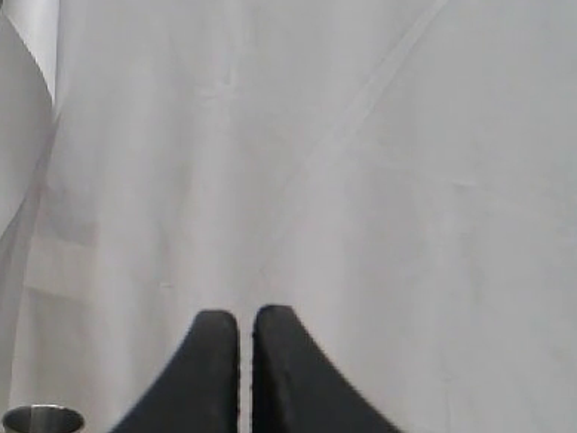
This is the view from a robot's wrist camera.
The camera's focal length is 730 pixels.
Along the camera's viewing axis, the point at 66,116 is 95 cm out.
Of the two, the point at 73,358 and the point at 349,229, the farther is the point at 73,358.
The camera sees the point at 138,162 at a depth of 92 cm.
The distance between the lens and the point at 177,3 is 90 cm.
